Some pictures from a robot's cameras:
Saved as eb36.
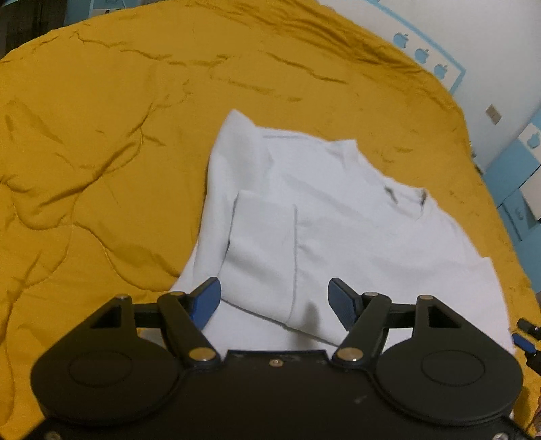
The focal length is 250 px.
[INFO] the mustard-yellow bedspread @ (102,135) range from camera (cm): 19.6
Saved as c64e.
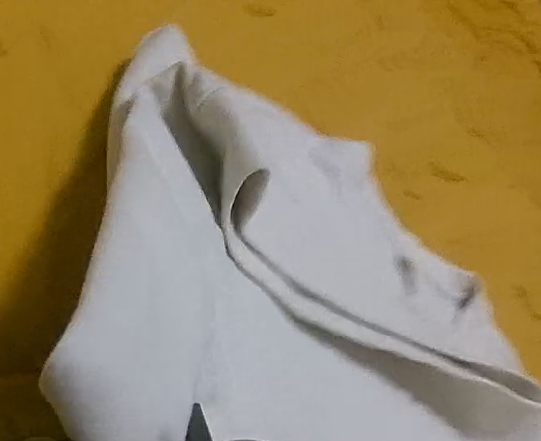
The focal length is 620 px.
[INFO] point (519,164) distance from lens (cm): 97.3
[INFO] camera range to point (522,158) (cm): 101.5
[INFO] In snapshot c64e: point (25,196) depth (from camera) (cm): 22.6
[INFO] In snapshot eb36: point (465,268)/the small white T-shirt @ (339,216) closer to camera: small white T-shirt @ (339,216)
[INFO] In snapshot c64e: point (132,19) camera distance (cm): 34.1
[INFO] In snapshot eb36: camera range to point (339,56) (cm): 92.5
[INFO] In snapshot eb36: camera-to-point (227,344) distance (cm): 13.9
